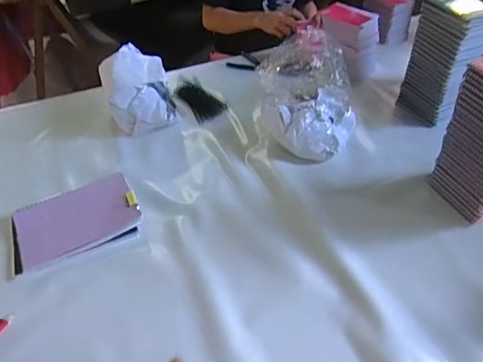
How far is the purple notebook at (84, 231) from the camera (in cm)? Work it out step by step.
Edges: (12, 249), (137, 201)
Real span ≈ 26.0 cm
Apparent span = √((137 - 12)² + (249 - 201)²) = 134 px
Focal length ≈ 420 px
Distance = focal length × real span / apparent span = 420 × 26.0 / 134 = 81.5 cm
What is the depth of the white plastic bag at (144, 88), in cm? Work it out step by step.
Edges: (122, 45), (148, 132)
Real span ≈ 22.4 cm
Apparent span = √((148 - 122)² + (132 - 45)²) = 91 px
Distance = focal length × real span / apparent span = 420 × 22.4 / 91 = 103.4 cm
